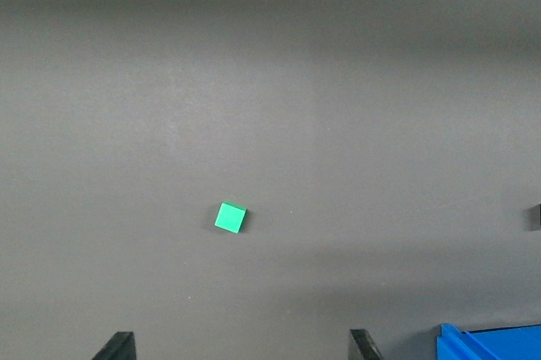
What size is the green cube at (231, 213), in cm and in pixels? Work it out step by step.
Physical size ≈ 4.1 cm
Edge pixels: (226, 230), (235, 204)
Apparent size = sqrt((235 - 226)^2 + (230 - 204)^2) = 28 px
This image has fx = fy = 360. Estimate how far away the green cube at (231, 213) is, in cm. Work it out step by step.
Depth = focal length * physical size / apparent size = 360 * 4.1 / 28 = 52.7 cm
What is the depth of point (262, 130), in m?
0.546
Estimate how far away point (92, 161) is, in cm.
55.4
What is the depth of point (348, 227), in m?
0.564
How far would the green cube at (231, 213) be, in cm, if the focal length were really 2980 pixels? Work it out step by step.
Depth = focal length * physical size / apparent size = 2980 * 4.1 / 28 = 436.4 cm
